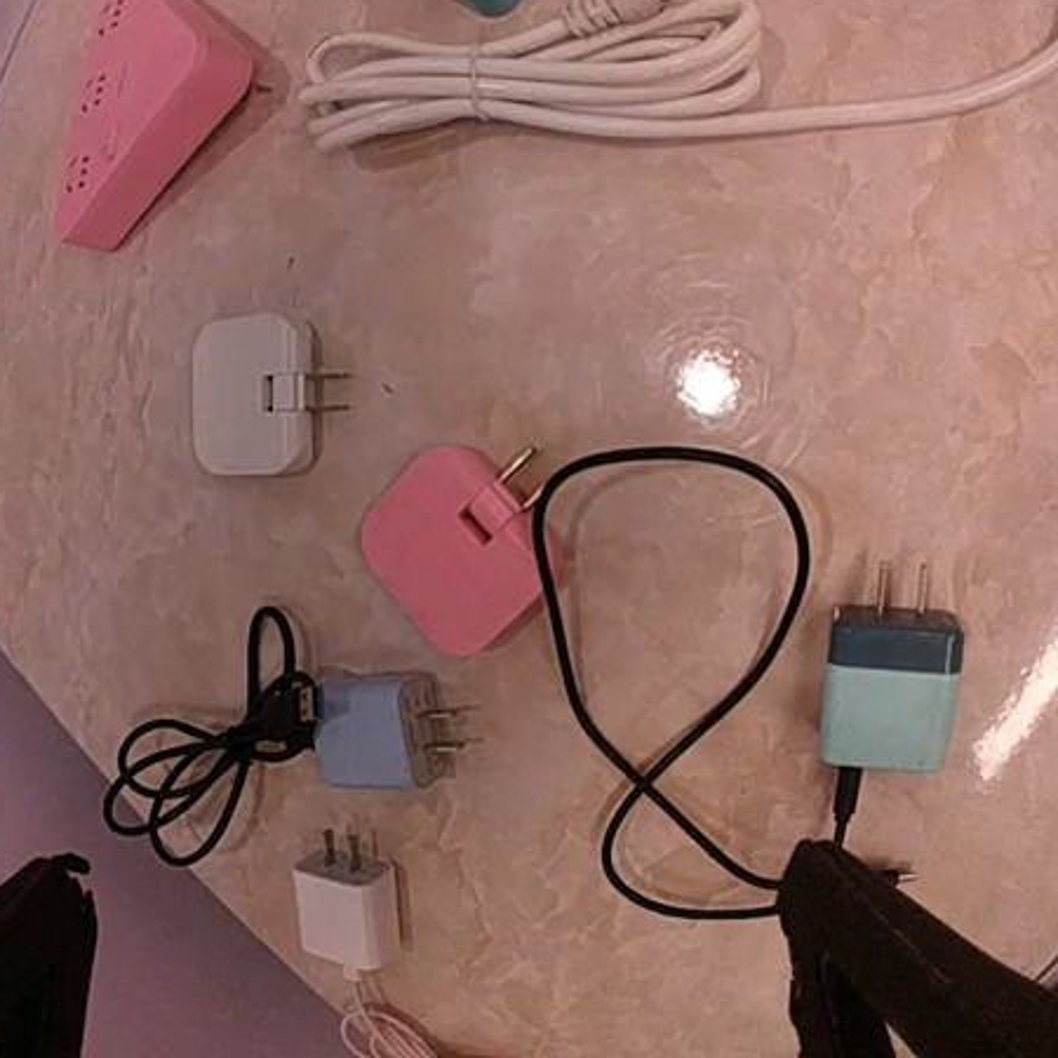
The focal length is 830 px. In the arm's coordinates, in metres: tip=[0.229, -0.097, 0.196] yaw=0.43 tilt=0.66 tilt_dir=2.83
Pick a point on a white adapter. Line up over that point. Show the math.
White adapter: at (342, 892)
Spot straight below the gripper: (716, 631)
Offset right in the picture: about -0.138 m
Offset up in the picture: about -0.115 m
Picture right, in the arm's axes = (cos(yaw), sin(yaw)) = (cos(0.43), sin(0.43)) = (0.909, 0.417)
Picture up, in the arm's axes = (-sin(yaw), cos(yaw)) = (-0.417, 0.909)
Move = offset right * picture right + offset up * picture up = -0.138 * (0.909, 0.417) + (-0.115) * (-0.417, 0.909) = (-0.077, -0.162) m
Goal = tip + move = (0.229, -0.097) + (-0.077, -0.162) = (0.152, -0.259) m
Distance to move = sqrt((-0.077)^2 + (-0.162)^2) = 0.179 m
Lined up before moving (within 0.02 m)? 0.179 >= 0.02, so no
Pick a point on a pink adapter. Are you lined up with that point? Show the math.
Pink adapter: at (165, 69)
Spot straight below the gripper: (716, 631)
Offset right in the picture: about -0.200 m
Offset up in the picture: about 0.226 m
Picture right, in the arm's axes = (cos(yaw), sin(yaw)) = (cos(0.43), sin(0.43)) = (0.909, 0.417)
Picture up, in the arm's axes = (-sin(yaw), cos(yaw)) = (-0.417, 0.909)
Move = offset right * picture right + offset up * picture up = -0.200 * (0.909, 0.417) + 0.226 * (-0.417, 0.909) = (-0.276, 0.122) m
Goal = tip + move = (0.229, -0.097) + (-0.276, 0.122) = (-0.047, 0.025) m
Distance to move = sqrt((-0.276)^2 + 0.122^2) = 0.302 m
Lined up (within 0.02 m)? 0.302 >= 0.02, so no
